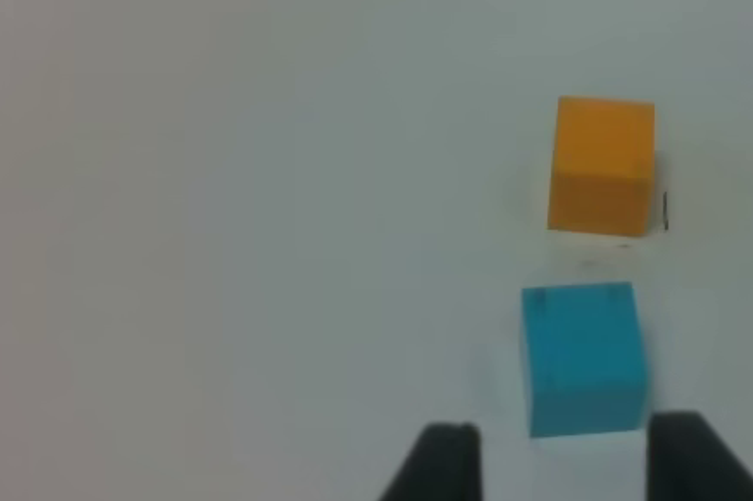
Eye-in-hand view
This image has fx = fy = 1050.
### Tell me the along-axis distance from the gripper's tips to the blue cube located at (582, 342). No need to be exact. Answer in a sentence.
The fingertips would come level with the blue cube located at (582, 342) after a forward move of 214mm.

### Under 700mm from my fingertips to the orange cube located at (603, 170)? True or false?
true

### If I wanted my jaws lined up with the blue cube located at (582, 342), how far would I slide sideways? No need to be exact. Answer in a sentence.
The side offset from the fingertips to the blue cube located at (582, 342) works out to 26mm to the right.

